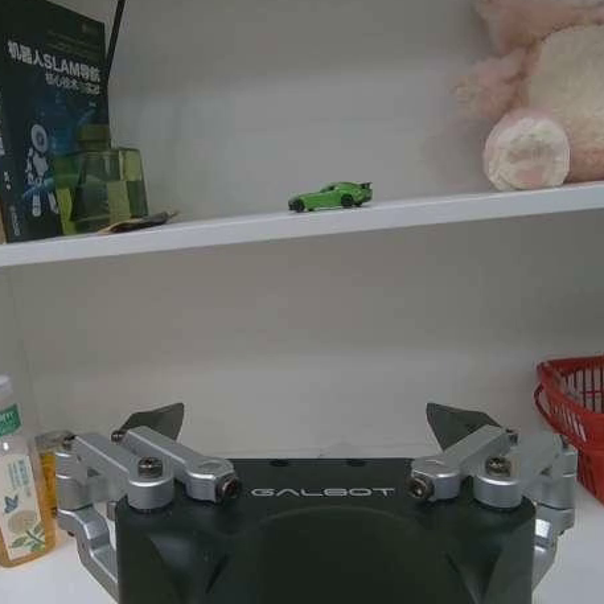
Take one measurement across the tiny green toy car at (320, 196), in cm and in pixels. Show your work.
True span ≈ 7.9 cm
Edges: (289, 200), (372, 192)
Span in pixels = √((372 - 289)² + (200 - 192)²) = 83 px
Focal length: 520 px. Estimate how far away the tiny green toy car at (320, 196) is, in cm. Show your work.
Distance from the camera = focal length × true span / span in pixels = 520 × 7.9 / 83 = 49.5 cm
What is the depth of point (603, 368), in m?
0.670
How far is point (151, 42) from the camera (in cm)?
66.2
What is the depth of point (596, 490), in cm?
55.9
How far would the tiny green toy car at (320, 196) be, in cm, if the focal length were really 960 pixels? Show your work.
Distance from the camera = focal length × true span / span in pixels = 960 × 7.9 / 83 = 91.4 cm
